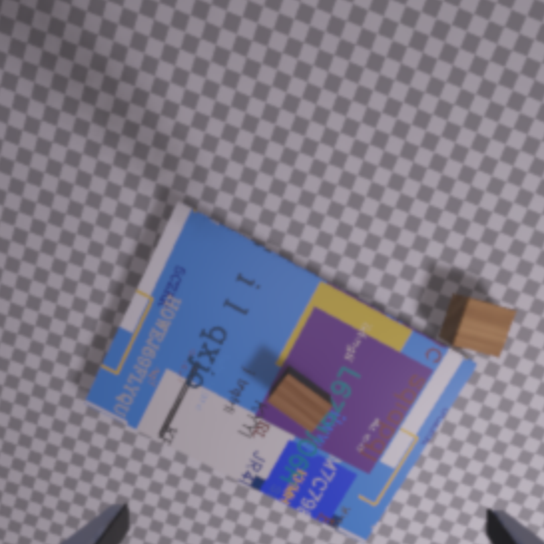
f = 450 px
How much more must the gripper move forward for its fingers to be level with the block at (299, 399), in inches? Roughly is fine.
4 in
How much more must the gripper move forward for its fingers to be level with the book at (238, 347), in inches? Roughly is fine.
5 in
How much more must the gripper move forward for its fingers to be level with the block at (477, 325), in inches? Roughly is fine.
5 in
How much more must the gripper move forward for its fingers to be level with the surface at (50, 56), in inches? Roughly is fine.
6 in
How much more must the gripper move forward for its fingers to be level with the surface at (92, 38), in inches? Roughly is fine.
6 in
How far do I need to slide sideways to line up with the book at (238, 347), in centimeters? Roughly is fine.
left by 4 cm
